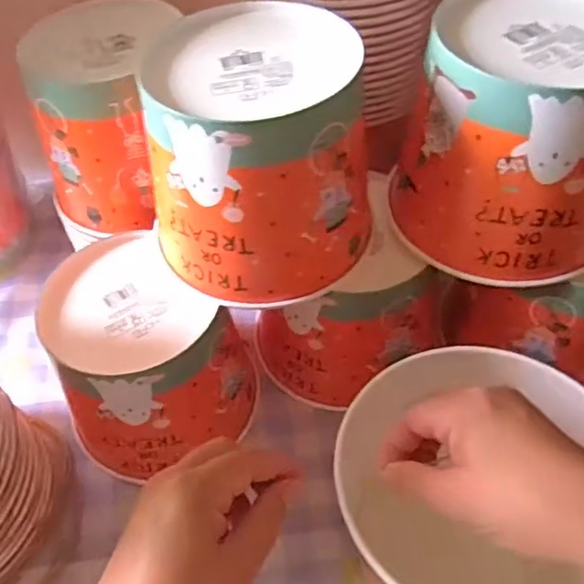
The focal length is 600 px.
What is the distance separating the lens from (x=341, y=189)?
0.37 metres

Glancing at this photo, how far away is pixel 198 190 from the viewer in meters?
0.35

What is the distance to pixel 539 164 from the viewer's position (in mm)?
350

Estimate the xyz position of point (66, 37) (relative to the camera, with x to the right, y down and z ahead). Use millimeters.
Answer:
(-172, -192, 453)

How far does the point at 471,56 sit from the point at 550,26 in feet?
0.20

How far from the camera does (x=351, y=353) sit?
0.46m

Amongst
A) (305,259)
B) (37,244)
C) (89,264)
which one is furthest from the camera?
(37,244)

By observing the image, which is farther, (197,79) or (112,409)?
(112,409)

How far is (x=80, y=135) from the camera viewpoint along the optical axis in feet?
1.48

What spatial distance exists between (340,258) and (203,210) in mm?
100

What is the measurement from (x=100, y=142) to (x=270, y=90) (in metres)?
0.17

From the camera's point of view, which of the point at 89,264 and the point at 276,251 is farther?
the point at 89,264

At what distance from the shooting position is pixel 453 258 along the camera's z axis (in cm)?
41.5

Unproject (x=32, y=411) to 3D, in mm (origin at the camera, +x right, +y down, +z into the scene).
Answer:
(-226, 104, 505)

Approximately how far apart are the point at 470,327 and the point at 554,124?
0.652 ft

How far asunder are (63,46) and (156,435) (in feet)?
0.99

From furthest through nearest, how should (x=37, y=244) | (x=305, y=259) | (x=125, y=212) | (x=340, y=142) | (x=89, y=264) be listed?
(x=37, y=244) > (x=125, y=212) > (x=89, y=264) > (x=305, y=259) > (x=340, y=142)

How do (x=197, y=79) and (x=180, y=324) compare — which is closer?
(x=197, y=79)

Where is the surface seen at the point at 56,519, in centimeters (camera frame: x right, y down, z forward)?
(-18.4, 17.7, 45.0)

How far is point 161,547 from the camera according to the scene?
0.887 feet

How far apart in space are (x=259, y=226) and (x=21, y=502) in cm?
26.9

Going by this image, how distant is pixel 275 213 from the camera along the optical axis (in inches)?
14.03

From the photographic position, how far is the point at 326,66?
35.3cm
